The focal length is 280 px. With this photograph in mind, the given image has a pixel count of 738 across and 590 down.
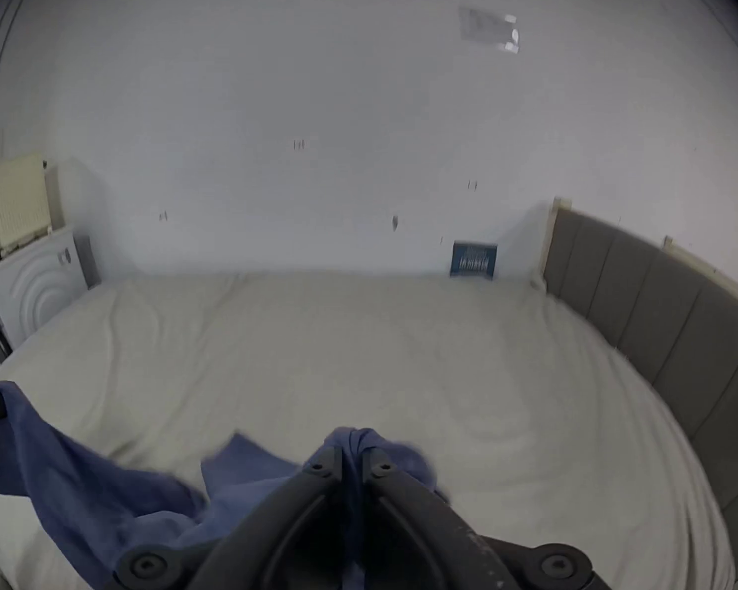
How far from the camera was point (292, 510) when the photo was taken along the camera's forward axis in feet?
0.19

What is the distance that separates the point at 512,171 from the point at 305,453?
3.545 feet

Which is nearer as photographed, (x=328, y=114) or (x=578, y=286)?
(x=578, y=286)

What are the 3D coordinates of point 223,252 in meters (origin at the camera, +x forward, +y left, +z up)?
(1.062, 0.596, 0.189)

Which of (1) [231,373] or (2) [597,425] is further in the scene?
(1) [231,373]

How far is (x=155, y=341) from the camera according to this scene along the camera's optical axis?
57.1cm

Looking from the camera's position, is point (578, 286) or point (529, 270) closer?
point (578, 286)

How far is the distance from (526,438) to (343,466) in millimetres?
405

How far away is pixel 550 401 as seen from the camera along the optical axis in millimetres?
419

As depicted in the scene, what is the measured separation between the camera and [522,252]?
103.1 cm

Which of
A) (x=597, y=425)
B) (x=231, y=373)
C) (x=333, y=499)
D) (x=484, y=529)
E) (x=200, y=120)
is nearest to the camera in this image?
(x=333, y=499)

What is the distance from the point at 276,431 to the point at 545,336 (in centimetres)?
62.9

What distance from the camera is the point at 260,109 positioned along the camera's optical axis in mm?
837

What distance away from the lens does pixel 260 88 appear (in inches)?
31.57

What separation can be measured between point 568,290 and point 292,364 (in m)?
0.82

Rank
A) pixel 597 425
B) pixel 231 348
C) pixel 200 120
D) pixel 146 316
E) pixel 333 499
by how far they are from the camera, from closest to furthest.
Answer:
pixel 333 499 → pixel 597 425 → pixel 231 348 → pixel 146 316 → pixel 200 120

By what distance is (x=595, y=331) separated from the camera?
0.59 meters

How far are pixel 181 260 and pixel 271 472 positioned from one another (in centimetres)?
111.9

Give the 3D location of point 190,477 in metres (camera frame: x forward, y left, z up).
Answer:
(0.287, 0.253, -0.251)

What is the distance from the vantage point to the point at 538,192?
0.93 m

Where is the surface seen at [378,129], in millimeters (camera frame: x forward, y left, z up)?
(876, -36, 571)

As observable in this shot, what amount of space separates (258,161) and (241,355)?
739mm

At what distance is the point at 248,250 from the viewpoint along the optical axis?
1059mm
